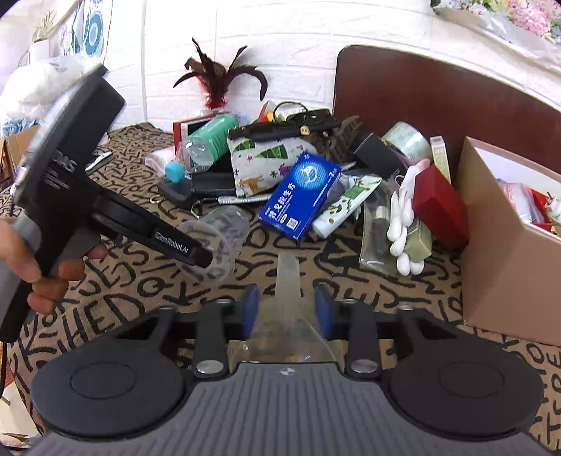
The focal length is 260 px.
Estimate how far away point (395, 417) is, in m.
0.038
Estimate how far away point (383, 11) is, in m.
0.342
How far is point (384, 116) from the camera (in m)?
0.440
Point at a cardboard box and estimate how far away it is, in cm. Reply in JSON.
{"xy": [511, 260], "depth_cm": 15.2}
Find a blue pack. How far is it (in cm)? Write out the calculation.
Pixel: (298, 196)
Edges: (281, 182), (321, 205)
Apparent size = √((321 − 281)² + (205 − 182)²) = 46 px
Real size ≈ 5.8 cm
Distance from the camera = focal length × real size / apparent size = 260 × 5.8 / 46 = 32.8 cm
